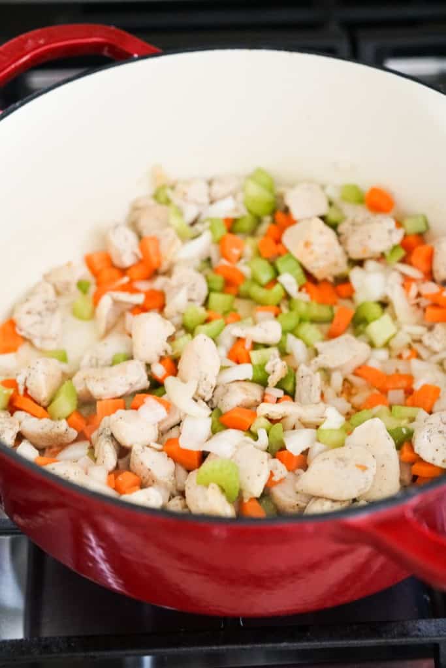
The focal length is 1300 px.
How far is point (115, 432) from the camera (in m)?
0.633
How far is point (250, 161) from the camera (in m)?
0.775
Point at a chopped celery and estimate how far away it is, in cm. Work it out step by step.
Pixel: (221, 476)
Opposite edges: (201, 465), (239, 488)
Span in pixels = sqrt((239 - 201)^2 + (488 - 465)^2) = 44 px
Real span: about 2.0 cm
Depth = focal length * real span / span in pixels = 1300 * 2.0 / 44 = 59.1 cm
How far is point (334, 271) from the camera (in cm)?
74.1
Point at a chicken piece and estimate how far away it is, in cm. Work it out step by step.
Pixel: (382, 456)
Opposite edges: (368, 419), (388, 496)
Span in pixels = sqrt((388 - 368)^2 + (496 - 419)^2) = 80 px
Real span: about 3.7 cm
Depth = focal length * real span / span in pixels = 1300 * 3.7 / 80 = 60.1 cm
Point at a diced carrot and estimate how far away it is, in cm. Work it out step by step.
Pixel: (183, 454)
Opposite edges: (164, 443), (200, 465)
Span in pixels = sqrt((200 - 164)^2 + (465 - 443)^2) = 42 px
Real span: about 2.1 cm
Depth = focal length * real span / span in pixels = 1300 * 2.1 / 42 = 65.0 cm
